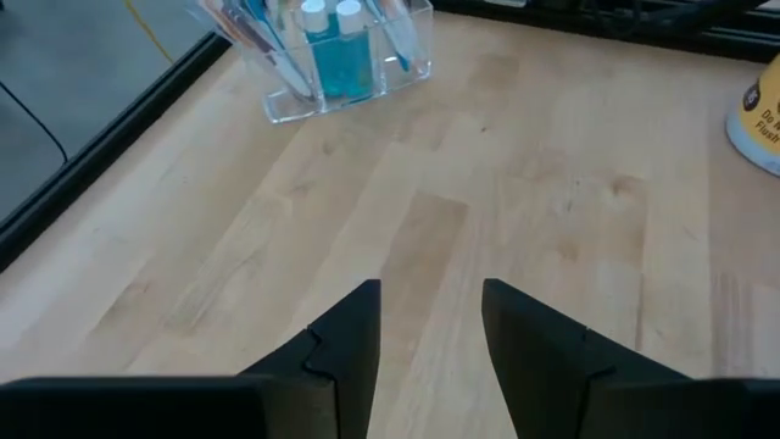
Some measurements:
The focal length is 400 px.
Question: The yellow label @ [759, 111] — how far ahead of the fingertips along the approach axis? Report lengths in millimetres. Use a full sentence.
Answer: The forward offset of the yellow label @ [759, 111] from the gripper's fingertips along the gripper's axis is 246 millimetres.

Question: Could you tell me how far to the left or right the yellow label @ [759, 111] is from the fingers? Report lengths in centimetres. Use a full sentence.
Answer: Compared with the fingertips, the yellow label @ [759, 111] sits off to the side by 29.8 centimetres to the right.

